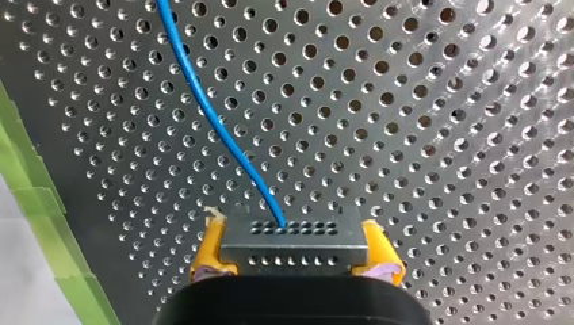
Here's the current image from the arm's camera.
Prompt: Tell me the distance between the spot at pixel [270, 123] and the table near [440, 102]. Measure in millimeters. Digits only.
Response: 111

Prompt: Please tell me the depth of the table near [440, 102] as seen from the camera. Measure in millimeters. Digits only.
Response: 255

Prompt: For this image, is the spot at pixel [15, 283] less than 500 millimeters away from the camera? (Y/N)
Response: Y.

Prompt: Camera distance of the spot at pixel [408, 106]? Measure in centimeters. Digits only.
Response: 25.9

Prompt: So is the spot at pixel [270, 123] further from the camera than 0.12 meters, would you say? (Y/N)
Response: Y.

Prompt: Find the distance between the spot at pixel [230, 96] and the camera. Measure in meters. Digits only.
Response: 0.272

